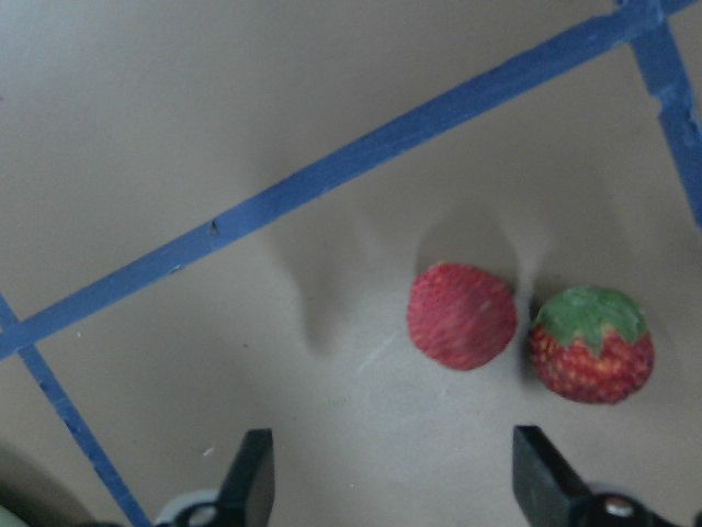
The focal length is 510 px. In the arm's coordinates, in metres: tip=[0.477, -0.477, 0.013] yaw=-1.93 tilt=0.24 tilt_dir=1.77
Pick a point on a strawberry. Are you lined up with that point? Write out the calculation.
Strawberry: pixel (590, 337)
Going straight down, the gripper lands at: (397, 420)
Offset right in the image ≈ 0.053 m
Offset up in the image ≈ 0.044 m
Image right, in the arm's axes = (cos(yaw), sin(yaw)) = (cos(-1.93), sin(-1.93)) = (-0.352, -0.936)
Image up, in the arm's axes = (-sin(yaw), cos(yaw)) = (0.936, -0.352)
Move = offset right * image right + offset up * image up = 0.053 * (-0.352, -0.936) + 0.044 * (0.936, -0.352) = (0.023, -0.065) m
Goal = tip + move = (0.477, -0.477) + (0.023, -0.065) = (0.500, -0.542) m
Distance to move = sqrt(0.023^2 + (-0.065)^2) = 0.069 m
Lined up (within 0.02 m)? 0.069 >= 0.02, so no
